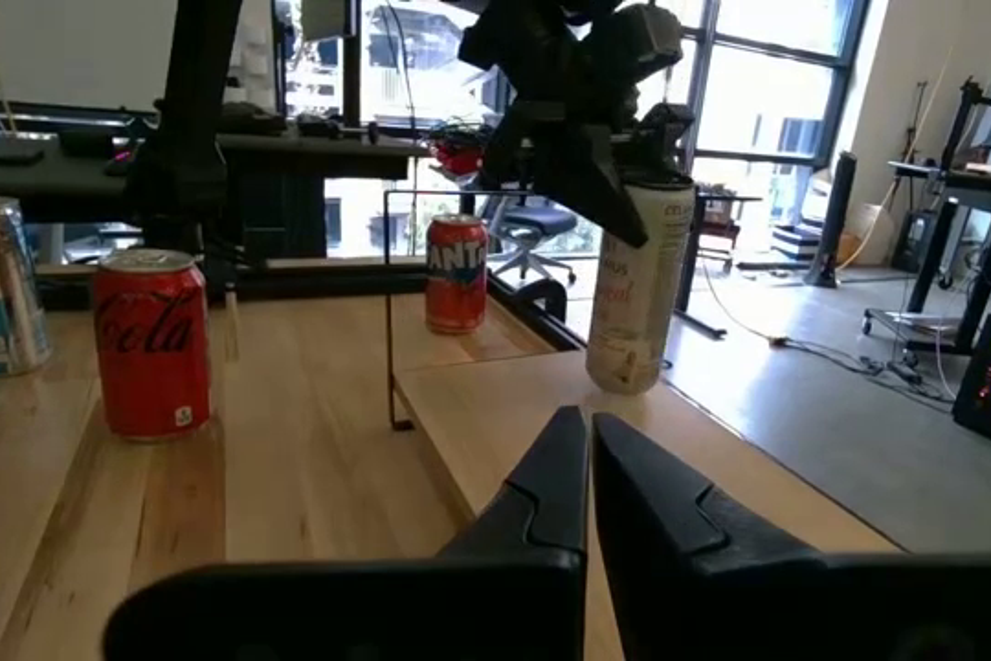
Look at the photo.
1. If the camera were rotated 180 degrees about its viewing axis, would the slim can at (637, 278) appear to the right of the gripper?
no
2. Viewing this photo upside down, on which side of the red-sided can at (149, 281) does the slim can at (637, 278) appear: left or right?
left
